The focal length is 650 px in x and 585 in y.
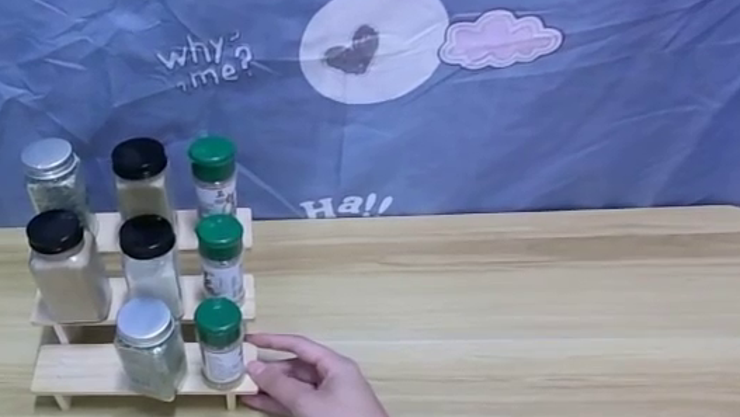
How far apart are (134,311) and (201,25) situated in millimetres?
289

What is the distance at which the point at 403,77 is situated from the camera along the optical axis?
660mm

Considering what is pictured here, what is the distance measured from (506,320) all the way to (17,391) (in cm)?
46.6

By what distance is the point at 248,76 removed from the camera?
622 millimetres

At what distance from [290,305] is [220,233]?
7.36 inches

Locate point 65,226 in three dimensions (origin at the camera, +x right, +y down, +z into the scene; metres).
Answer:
(-0.227, 0.013, 0.461)

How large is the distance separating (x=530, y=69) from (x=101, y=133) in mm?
400

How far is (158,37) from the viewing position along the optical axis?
0.577m

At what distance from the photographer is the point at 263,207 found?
2.439 feet

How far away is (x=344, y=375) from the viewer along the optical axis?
530mm

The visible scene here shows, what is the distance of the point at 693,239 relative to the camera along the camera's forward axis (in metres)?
0.777

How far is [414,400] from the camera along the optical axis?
594 mm

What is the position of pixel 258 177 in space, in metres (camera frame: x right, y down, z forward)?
(-0.119, -0.039, 0.716)

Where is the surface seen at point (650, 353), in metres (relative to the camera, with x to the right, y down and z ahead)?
(0.234, 0.145, 0.664)

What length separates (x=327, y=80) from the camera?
646 mm

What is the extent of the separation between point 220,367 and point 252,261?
217 mm

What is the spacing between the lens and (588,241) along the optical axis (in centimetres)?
76.3
